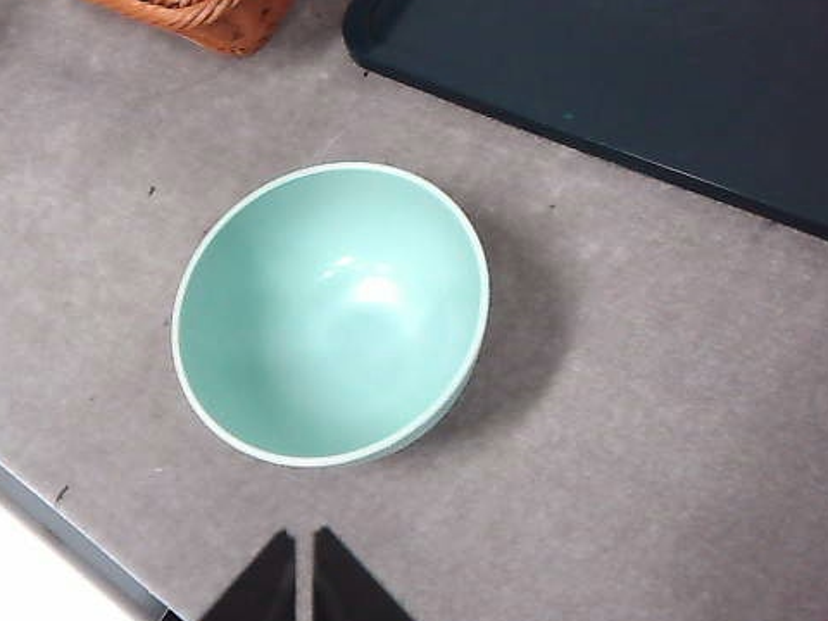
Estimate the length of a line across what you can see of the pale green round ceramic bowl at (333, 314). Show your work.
True size ≈ 11.4 cm
Opposite edges: (173, 314), (487, 314)
Size in pixels = 487 − 173 = 314 px
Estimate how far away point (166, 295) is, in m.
0.376
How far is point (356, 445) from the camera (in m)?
0.295
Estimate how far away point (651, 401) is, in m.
0.288
